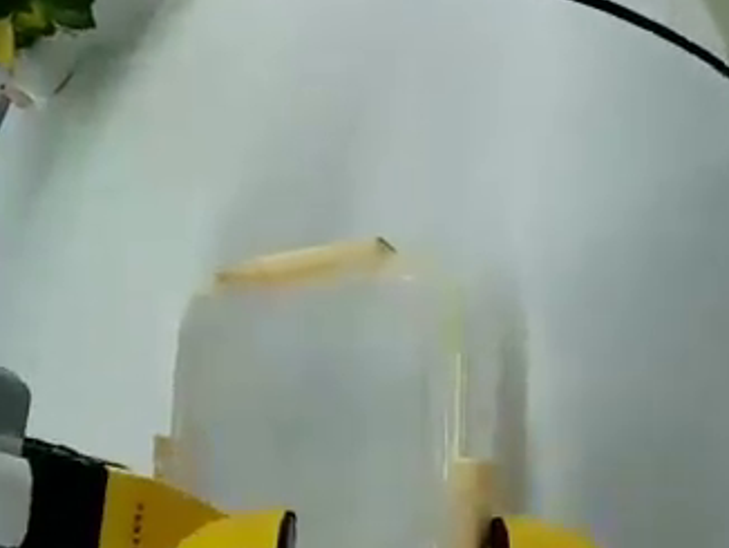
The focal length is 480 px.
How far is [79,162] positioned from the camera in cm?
45.5

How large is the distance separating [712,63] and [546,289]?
14.7 centimetres

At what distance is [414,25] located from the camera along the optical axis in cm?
26.6

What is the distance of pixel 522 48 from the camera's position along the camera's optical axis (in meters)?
0.224

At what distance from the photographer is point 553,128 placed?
0.666ft

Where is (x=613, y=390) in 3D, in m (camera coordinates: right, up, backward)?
(0.095, -0.044, -0.159)

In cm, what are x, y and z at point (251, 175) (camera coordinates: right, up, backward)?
(-7.2, 6.2, -29.0)

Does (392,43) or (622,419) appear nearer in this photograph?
(622,419)

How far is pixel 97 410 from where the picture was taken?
30.7 cm

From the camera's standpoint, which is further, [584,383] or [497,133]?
[497,133]

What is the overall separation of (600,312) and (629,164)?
0.224 ft

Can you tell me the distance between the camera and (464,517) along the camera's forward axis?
0.351 ft

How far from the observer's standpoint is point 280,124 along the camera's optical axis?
29.3 cm

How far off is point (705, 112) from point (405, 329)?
0.576 ft

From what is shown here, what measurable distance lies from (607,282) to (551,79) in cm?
10.9

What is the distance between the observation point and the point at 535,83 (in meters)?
0.214

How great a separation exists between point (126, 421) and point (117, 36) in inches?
19.57

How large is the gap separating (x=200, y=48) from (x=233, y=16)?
4.2cm

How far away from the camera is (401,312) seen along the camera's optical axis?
0.697 feet

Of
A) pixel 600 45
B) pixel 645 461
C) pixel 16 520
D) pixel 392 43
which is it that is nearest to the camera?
pixel 16 520

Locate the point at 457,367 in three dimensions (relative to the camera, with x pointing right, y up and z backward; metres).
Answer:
(0.038, -0.039, -0.192)

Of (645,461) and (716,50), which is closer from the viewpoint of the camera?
(645,461)

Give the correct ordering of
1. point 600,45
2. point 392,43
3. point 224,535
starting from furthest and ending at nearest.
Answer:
point 392,43 → point 600,45 → point 224,535
